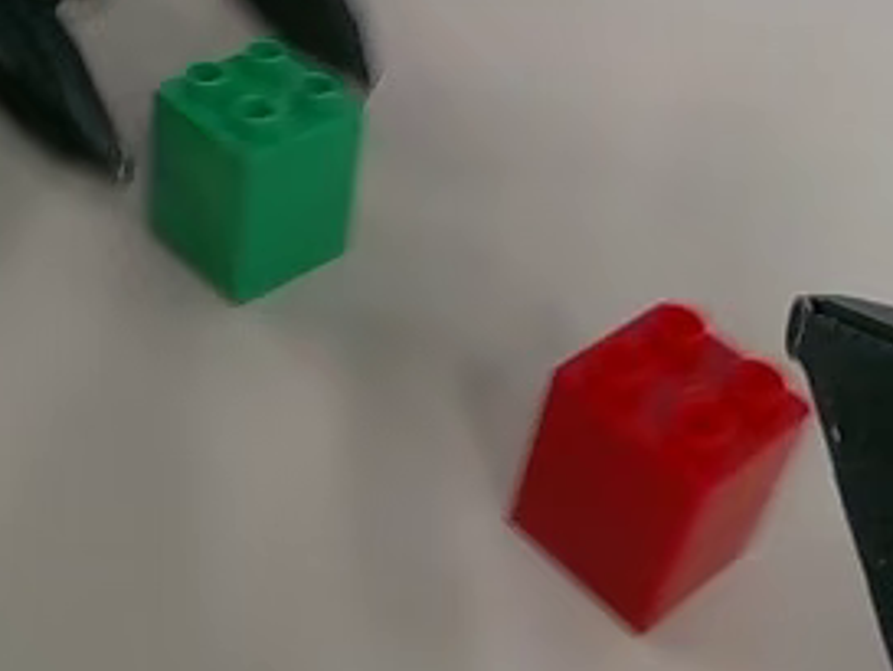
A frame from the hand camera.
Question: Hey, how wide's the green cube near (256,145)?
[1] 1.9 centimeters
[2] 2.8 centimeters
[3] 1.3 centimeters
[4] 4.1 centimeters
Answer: [4] 4.1 centimeters

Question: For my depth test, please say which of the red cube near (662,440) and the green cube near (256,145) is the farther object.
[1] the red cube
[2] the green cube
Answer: [2] the green cube

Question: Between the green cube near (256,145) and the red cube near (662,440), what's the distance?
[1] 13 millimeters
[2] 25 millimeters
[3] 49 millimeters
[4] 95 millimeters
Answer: [4] 95 millimeters

